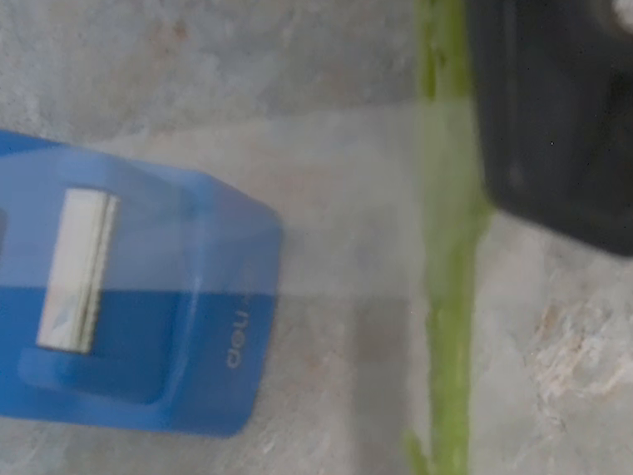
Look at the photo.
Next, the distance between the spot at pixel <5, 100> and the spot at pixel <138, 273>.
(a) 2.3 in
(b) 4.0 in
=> (b)
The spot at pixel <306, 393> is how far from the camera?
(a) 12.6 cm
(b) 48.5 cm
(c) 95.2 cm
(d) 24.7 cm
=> (a)
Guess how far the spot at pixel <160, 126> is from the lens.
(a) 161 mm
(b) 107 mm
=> (a)
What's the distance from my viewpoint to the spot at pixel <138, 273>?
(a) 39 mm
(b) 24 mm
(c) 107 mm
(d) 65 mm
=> (c)
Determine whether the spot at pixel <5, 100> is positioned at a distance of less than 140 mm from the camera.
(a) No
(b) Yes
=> (a)
